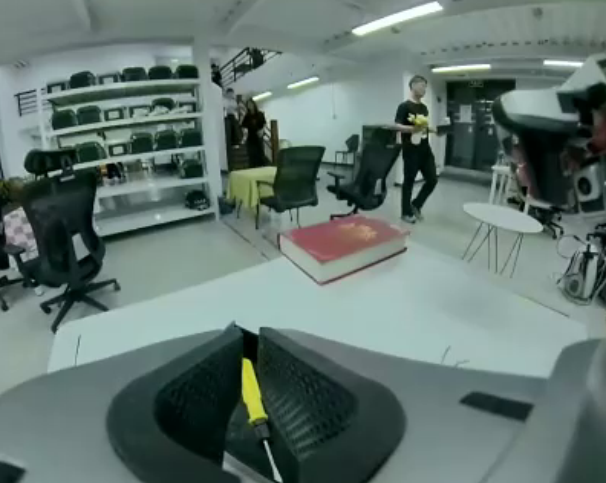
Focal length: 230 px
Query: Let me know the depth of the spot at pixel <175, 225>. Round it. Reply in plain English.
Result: It's 2.8 m away.
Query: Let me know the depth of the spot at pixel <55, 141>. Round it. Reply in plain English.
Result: It's 1.7 m away.
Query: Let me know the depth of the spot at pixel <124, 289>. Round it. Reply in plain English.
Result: It's 1.6 m away.
